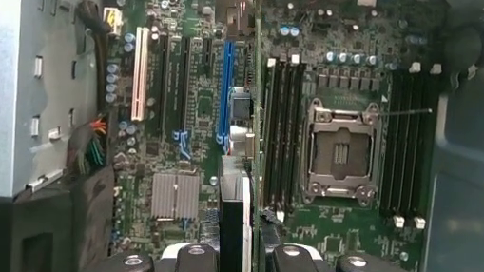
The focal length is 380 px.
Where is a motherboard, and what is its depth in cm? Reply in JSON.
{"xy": [341, 69], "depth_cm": 35.9}
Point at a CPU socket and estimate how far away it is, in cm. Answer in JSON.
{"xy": [339, 160], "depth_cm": 36.2}
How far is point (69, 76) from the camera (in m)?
0.292
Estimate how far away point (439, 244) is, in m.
0.346
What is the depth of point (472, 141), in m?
0.314
